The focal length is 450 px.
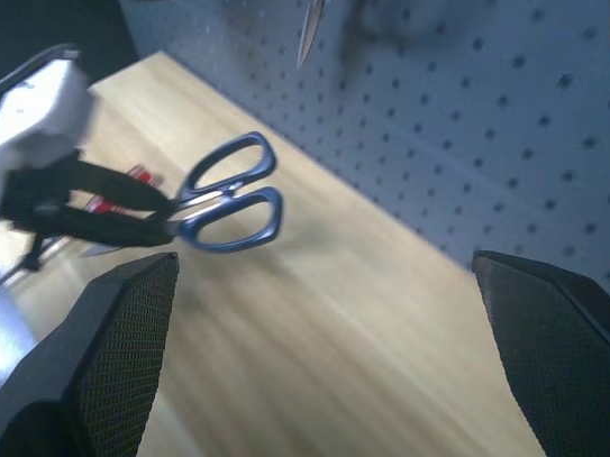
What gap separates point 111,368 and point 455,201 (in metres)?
0.287

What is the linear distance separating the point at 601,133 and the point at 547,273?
180mm

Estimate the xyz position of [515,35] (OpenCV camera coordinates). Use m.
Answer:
(0.104, -0.096, 0.223)

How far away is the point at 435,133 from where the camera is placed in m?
0.294

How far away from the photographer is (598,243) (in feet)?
0.842

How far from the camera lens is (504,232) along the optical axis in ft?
0.986

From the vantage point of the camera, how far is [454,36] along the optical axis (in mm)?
246

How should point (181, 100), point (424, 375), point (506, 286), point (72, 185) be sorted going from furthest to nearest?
1. point (181, 100)
2. point (424, 375)
3. point (72, 185)
4. point (506, 286)

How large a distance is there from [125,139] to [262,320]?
268mm

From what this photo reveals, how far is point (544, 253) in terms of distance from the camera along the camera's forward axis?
0.288 meters

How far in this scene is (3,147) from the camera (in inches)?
7.74

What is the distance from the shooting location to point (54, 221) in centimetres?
23.3

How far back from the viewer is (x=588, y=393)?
70mm

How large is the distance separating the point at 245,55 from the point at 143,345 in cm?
37.1

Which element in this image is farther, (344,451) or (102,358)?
(344,451)

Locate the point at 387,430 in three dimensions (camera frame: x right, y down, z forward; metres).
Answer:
(0.052, 0.128, 0.283)

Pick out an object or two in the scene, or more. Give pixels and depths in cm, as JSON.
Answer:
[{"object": "pegboard", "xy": [486, 99], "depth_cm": 25.4}]

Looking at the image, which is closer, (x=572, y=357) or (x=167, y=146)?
(x=572, y=357)
